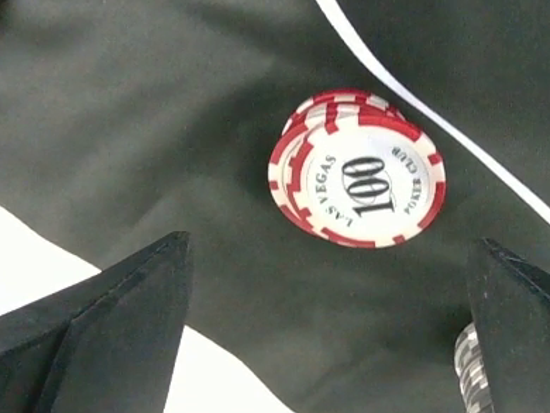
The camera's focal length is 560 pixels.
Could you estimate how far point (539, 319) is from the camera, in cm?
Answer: Depth: 9.3 centimeters.
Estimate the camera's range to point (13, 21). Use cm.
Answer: It's 16.3 centimeters away.
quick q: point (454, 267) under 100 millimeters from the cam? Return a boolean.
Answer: False
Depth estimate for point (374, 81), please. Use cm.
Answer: I'd say 14.9 centimeters.
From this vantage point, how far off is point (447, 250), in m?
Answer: Somewhere near 0.177 meters.
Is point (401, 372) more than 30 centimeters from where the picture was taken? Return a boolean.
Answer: False
